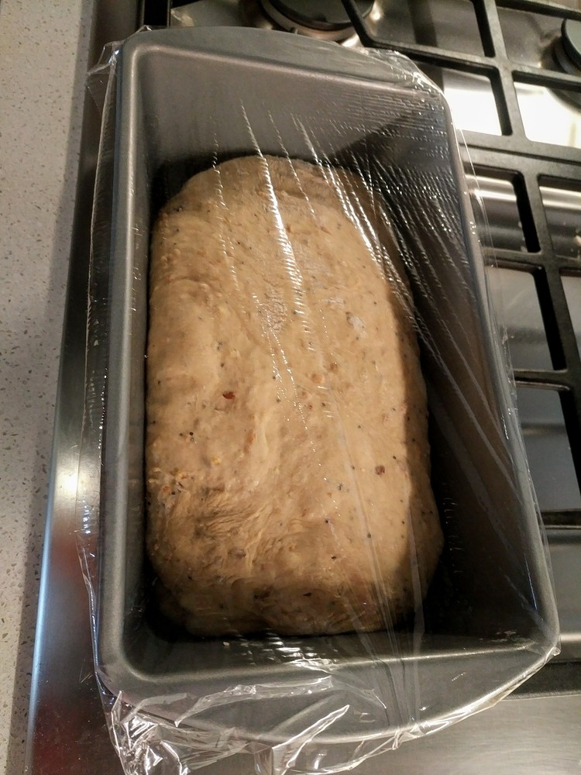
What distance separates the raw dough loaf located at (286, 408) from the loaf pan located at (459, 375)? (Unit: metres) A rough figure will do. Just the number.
0.07
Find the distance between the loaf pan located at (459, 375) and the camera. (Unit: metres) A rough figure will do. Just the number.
0.28
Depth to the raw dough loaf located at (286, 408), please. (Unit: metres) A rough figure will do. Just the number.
0.26
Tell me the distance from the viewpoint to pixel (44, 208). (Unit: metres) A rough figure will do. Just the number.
0.32
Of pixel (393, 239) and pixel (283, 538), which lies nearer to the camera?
pixel (283, 538)
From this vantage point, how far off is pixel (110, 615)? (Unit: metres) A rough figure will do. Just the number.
0.21
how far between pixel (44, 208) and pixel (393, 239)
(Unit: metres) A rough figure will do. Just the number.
0.16
